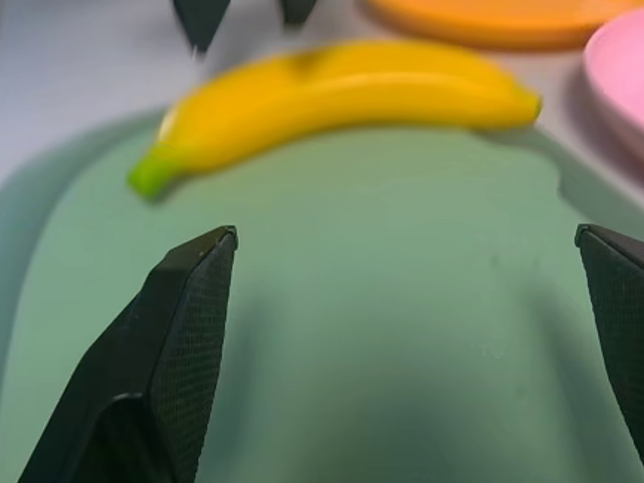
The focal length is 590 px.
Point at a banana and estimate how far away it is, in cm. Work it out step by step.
Position in the image: (273, 101)
Endpoints: (157, 137), (503, 71)
Size in pixels = sqrt((503 - 157)^2 + (137 - 71)^2) = 352 px
Real size ≈ 13.9 cm
Distance = focal length * real size / size in pixels = 590 * 13.9 / 352 = 23.3 cm
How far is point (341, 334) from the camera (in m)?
0.162
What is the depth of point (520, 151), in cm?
22.8
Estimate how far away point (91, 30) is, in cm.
37.0
